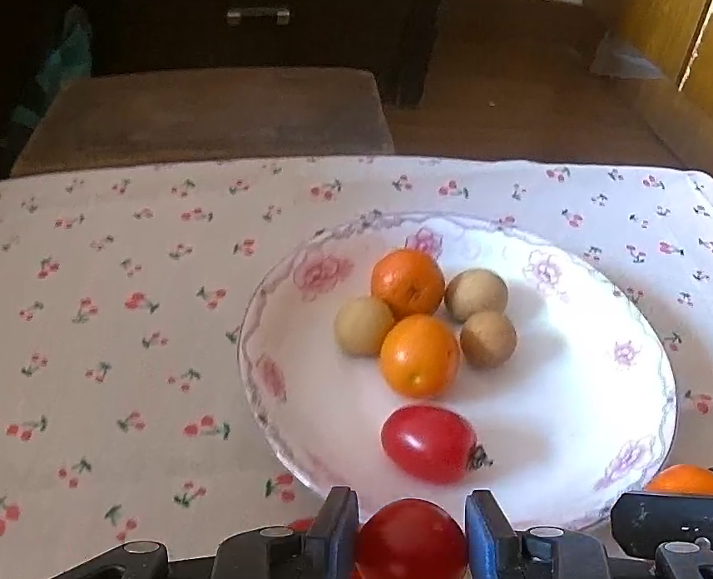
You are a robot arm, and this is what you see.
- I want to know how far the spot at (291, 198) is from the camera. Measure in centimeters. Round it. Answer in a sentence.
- It's about 38cm away.
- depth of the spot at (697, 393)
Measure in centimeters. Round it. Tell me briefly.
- 28cm, roughly.
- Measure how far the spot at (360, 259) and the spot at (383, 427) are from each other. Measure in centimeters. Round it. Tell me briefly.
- Just about 10cm.
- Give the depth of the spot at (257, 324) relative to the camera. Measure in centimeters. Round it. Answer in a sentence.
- It's 26cm away.
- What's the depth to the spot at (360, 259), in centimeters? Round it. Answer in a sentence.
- I'd estimate 31cm.
